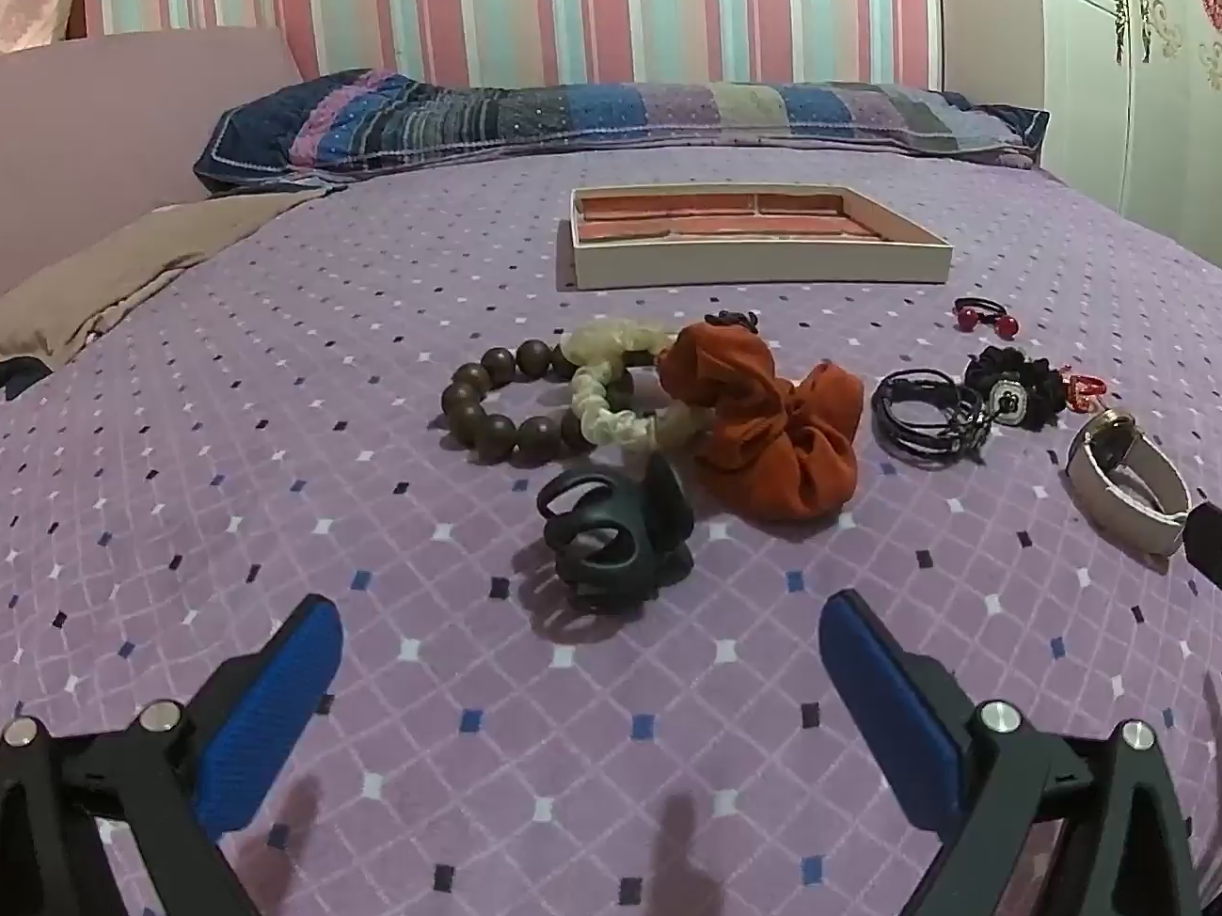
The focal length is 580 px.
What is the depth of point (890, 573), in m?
0.187
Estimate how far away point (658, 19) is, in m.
1.513
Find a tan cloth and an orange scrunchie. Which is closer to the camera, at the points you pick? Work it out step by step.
Tan cloth: pixel (97, 289), depth ≈ 57.1 cm
Orange scrunchie: pixel (776, 454), depth ≈ 21.1 cm
Comparison: 21.1 < 57.1
Closer to the camera: orange scrunchie
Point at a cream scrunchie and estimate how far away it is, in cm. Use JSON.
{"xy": [599, 348], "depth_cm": 26.3}
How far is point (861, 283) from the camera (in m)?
0.427
